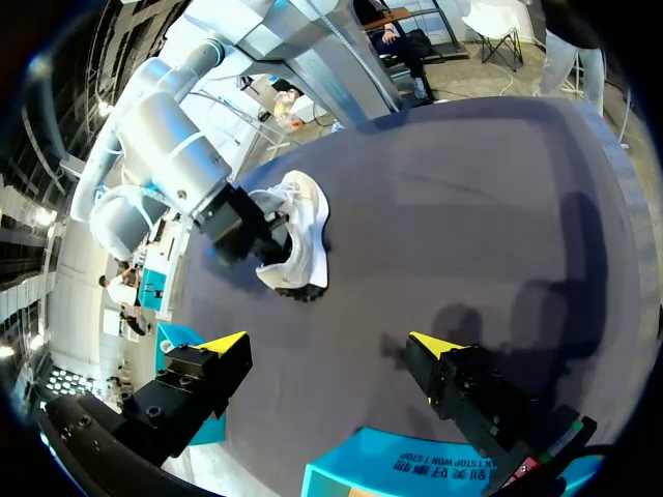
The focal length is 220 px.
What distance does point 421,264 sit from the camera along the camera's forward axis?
309 mm

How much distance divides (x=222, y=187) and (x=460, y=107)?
495 mm

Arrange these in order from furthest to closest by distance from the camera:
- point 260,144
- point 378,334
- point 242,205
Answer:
point 260,144
point 378,334
point 242,205

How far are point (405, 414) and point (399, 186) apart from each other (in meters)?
0.379

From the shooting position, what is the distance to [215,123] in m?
2.718

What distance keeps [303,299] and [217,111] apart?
356.5 cm

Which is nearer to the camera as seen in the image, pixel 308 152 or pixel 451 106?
pixel 451 106

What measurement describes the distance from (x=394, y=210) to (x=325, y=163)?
0.243 meters

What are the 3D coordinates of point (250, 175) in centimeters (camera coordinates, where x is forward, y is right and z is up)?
(75.2, -30.0, 29.4)

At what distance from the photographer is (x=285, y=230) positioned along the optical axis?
368 mm

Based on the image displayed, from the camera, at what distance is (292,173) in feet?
1.528

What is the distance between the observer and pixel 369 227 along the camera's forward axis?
1.254 feet

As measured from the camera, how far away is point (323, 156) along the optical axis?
525mm

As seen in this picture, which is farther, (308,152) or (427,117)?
(308,152)

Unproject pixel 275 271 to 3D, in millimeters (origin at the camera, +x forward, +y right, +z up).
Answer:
(335, -85, -29)

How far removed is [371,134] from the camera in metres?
0.456

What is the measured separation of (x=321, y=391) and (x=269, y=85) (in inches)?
122.19

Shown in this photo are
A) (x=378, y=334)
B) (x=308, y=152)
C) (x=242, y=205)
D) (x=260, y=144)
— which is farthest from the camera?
(x=260, y=144)

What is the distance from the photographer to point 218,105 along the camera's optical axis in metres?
2.468

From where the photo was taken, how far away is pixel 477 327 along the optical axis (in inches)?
9.13

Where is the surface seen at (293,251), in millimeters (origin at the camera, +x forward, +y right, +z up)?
(356, -59, 4)

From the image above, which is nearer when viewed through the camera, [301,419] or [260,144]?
[301,419]

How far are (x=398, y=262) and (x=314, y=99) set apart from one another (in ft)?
2.695
